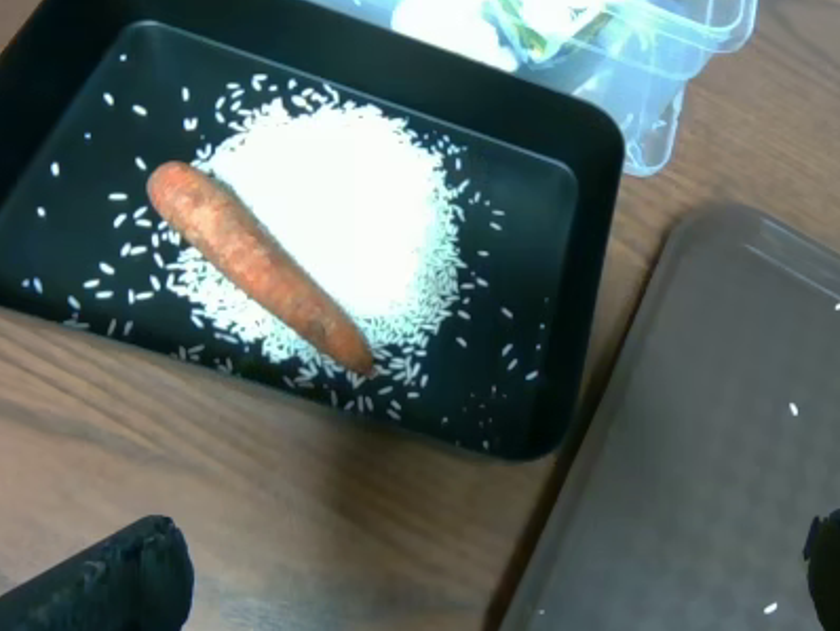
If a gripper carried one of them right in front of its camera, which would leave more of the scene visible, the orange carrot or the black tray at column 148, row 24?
the orange carrot
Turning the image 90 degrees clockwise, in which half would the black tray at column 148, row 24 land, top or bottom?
top
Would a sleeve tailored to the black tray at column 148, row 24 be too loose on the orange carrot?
yes
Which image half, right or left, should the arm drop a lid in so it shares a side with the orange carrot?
left
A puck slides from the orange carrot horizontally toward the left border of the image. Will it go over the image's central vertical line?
no
